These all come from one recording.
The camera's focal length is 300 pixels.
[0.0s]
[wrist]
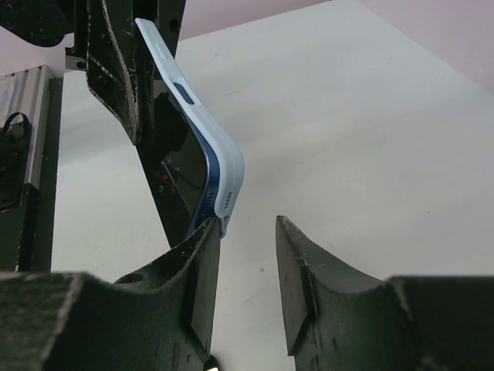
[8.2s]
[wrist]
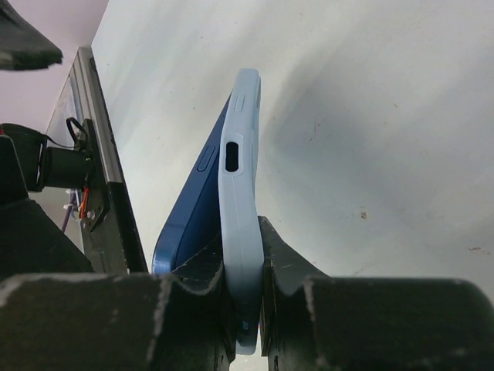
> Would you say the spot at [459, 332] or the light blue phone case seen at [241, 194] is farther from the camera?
light blue phone case seen at [241, 194]
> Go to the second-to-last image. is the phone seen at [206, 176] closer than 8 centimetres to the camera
no
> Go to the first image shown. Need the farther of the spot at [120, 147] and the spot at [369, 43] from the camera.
spot at [369, 43]
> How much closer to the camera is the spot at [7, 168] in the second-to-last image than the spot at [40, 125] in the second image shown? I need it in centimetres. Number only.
28.5
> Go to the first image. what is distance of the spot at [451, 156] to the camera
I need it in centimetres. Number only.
41.2
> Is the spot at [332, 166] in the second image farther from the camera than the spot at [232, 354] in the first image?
no
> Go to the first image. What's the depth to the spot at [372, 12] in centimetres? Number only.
67.3
